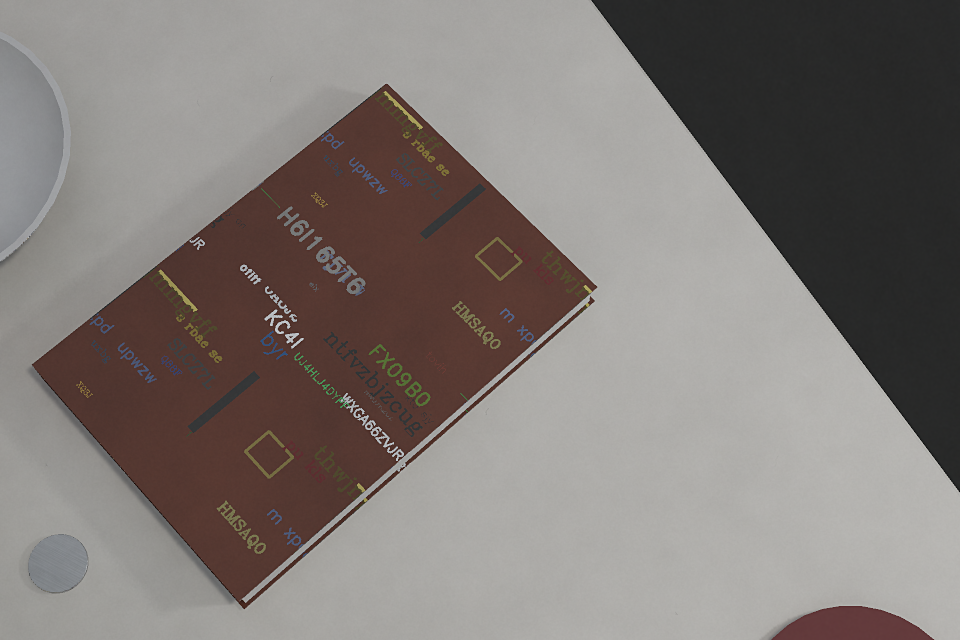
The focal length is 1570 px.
how far away is the coin at 58,563 from the camera in this shot
In m, please. Digits only.
0.644
Give the depth of the book at 315,340 relative to the camera. In m, please. Digits only.
0.665
More than 0.3 m between the camera and pixel 624,449? True or false?
True.
What's the spatial distance between the coin at 58,563 and the book at 315,340, in m? Digits only.
0.139
Please report the distance between the lens and pixel 472,370. In m, please. Digits only.
0.660
How far is pixel 793,145 to pixel 170,336, in m? Digits only.
0.696
